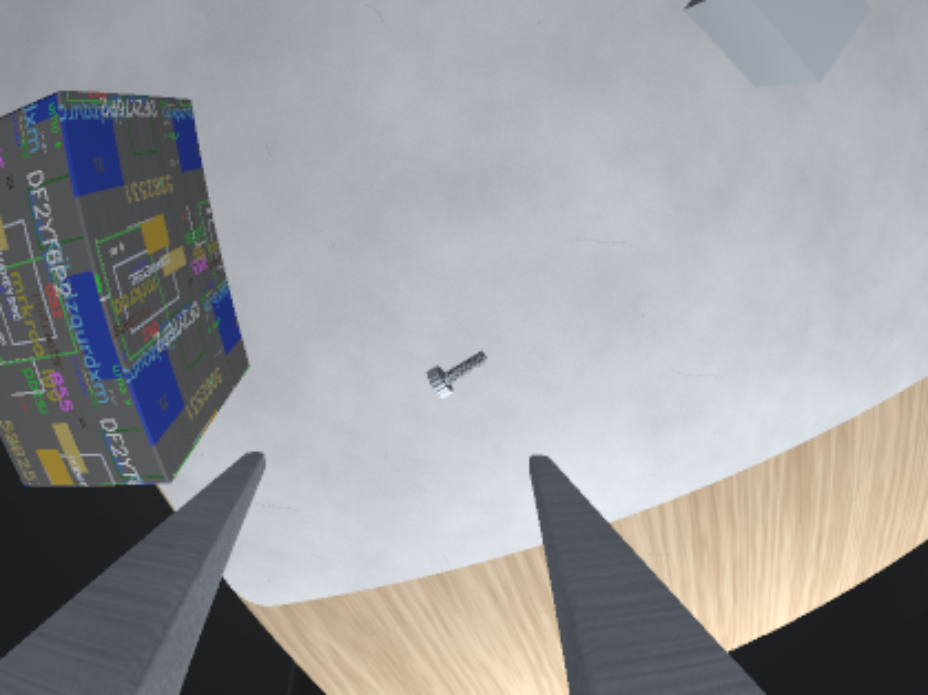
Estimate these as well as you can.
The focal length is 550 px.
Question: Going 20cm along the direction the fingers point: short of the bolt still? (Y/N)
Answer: N

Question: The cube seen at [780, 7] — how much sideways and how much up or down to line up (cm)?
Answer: right 11.5 / up 10.6

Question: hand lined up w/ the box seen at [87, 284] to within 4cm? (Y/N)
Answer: N

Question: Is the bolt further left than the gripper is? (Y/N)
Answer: N

